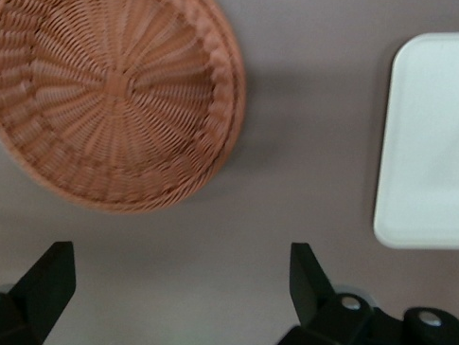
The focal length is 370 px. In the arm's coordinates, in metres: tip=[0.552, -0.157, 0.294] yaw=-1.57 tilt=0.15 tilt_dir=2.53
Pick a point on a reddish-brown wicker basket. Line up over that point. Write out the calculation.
Reddish-brown wicker basket: at (112, 85)
Going straight down, the gripper lands at: (220, 111)
Gap right in the image ≈ -0.128 m
Gap up in the image ≈ 0.023 m
Image right, in the arm's axes = (cos(yaw), sin(yaw)) = (cos(-1.57), sin(-1.57)) = (0.001, -1.000)
Image up, in the arm's axes = (-sin(yaw), cos(yaw)) = (1.000, 0.001)
Move = gap right × image right + gap up × image up = -0.128 × (0.001, -1.000) + 0.023 × (1.000, 0.001) = (0.023, 0.128) m
New position = tip + move = (0.552, -0.157) + (0.023, 0.128) = (0.575, -0.029) m
Length of the move = √(0.023² + 0.128²) = 0.130 m
Lined up already (within 0.02 m)? 0.130 ≥ 0.02, so no
